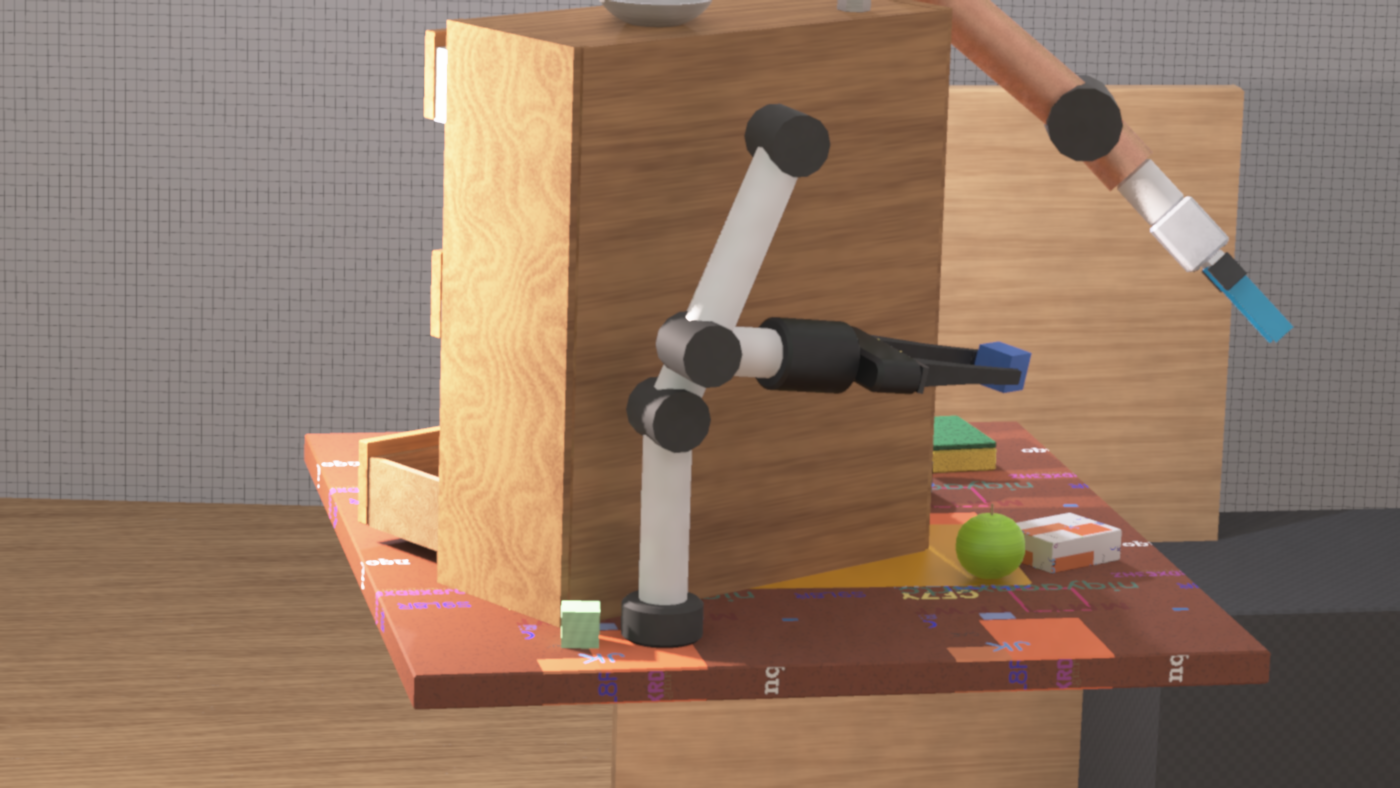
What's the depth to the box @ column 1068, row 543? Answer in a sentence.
In this image, the depth of the box @ column 1068, row 543 is roughly 3.96 m.

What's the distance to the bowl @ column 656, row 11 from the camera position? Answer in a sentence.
The range from the camera to the bowl @ column 656, row 11 is 3.72 m.

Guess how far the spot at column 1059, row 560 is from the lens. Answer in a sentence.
The spot at column 1059, row 560 appears at a camera distance of 3.96 m.

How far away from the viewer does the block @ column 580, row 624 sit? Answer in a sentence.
The distance between the lens and the block @ column 580, row 624 is 3.68 m.

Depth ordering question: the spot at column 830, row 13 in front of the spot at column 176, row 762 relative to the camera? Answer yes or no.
yes

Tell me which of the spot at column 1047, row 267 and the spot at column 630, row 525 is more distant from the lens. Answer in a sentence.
Of the spot at column 1047, row 267 and the spot at column 630, row 525, the more distant from the viewpoint is the spot at column 1047, row 267.

